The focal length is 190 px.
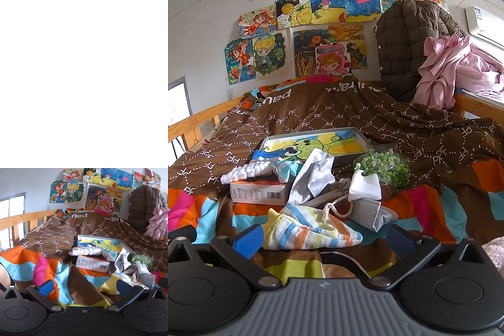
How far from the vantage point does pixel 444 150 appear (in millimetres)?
463

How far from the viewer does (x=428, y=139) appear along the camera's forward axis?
0.53 meters

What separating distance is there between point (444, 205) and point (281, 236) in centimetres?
29.3

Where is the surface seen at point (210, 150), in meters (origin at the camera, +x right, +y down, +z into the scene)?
(-0.403, -0.063, 0.524)

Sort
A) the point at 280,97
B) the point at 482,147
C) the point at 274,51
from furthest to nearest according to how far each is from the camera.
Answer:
the point at 274,51 > the point at 280,97 > the point at 482,147

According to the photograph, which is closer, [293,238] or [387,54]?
[293,238]

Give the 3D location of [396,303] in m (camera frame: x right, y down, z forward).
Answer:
(0.018, 0.039, 0.044)

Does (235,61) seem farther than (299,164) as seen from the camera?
Yes

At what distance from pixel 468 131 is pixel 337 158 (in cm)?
37.2

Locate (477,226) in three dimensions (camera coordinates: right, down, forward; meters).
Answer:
(0.237, 0.091, 0.243)

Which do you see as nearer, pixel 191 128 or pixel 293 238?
pixel 293 238

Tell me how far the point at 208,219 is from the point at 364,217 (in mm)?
316

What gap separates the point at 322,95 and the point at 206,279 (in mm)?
923

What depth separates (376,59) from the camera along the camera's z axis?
1.25m

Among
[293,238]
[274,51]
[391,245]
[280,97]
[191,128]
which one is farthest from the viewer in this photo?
[274,51]

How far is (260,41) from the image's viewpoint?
114.3 cm

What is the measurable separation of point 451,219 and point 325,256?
0.21m

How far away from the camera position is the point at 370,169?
0.44 m

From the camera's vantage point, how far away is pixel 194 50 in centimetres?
108.8

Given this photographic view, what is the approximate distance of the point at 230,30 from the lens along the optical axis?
1.06 m

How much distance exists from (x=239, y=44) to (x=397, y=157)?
147.5cm

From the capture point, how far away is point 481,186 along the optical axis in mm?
283

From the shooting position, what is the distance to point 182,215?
300 mm
